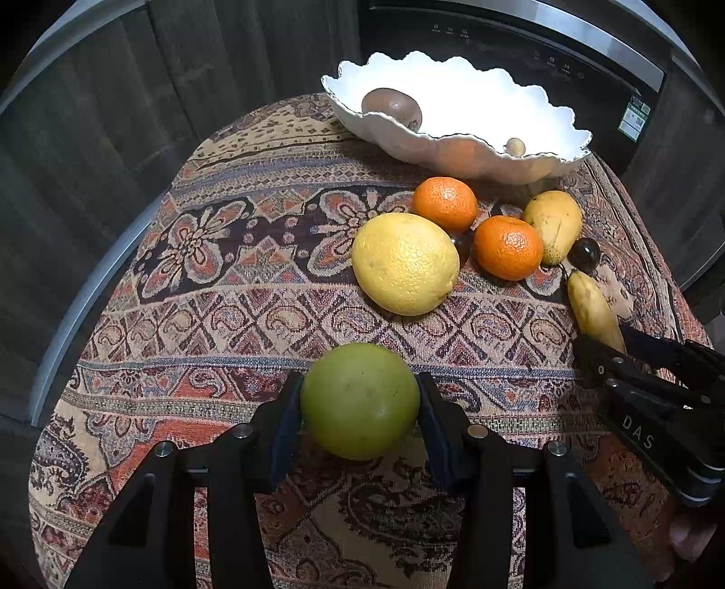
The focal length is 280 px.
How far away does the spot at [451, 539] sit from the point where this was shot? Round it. Around 10 cm.
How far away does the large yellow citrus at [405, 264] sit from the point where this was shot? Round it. Around 13 cm.
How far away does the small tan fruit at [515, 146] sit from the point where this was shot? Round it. Around 21 cm.
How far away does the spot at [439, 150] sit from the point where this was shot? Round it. Around 17 cm.
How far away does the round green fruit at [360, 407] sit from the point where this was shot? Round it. Around 9 cm.
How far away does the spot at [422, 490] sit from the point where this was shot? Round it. Around 12 cm.
